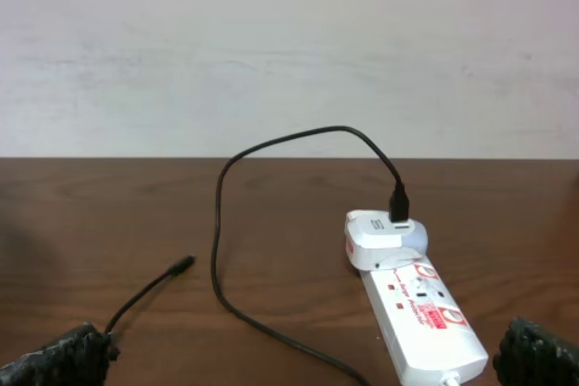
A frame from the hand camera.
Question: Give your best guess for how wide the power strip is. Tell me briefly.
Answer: That'd be about 6.4 cm.

